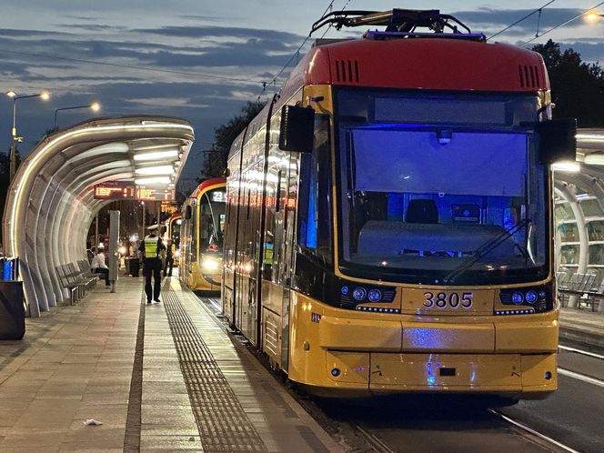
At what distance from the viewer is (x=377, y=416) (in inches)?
456

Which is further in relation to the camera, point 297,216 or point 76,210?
point 76,210

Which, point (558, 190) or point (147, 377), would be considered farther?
point (558, 190)

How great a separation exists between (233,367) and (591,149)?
29.0ft

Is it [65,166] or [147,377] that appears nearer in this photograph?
[147,377]

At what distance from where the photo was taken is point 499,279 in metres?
10.3

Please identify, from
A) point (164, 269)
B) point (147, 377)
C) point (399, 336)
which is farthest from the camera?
point (164, 269)

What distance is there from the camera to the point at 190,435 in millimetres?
9305

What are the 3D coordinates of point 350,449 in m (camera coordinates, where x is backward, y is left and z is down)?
(-9.63, -0.41, 1.86)

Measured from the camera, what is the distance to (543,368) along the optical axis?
10305mm

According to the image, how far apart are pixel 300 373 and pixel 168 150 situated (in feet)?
55.1

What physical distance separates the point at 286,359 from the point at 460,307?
6.22 feet

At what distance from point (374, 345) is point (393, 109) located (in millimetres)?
2201

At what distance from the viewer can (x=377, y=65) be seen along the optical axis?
1078 centimetres

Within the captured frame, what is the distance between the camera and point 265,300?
44.2 ft

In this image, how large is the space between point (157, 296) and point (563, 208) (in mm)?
10707

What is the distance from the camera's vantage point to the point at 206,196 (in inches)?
1342

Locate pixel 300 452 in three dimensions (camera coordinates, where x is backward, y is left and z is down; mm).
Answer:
(-8625, 10, 1688)

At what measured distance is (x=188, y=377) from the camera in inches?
534

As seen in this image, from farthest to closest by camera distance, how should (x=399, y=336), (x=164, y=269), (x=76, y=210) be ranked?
(x=164, y=269)
(x=76, y=210)
(x=399, y=336)

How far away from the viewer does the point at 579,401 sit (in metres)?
12.6

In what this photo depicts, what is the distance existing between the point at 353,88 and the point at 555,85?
62174 mm

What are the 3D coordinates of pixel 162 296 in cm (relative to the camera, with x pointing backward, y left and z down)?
(-3481, 421, 213)
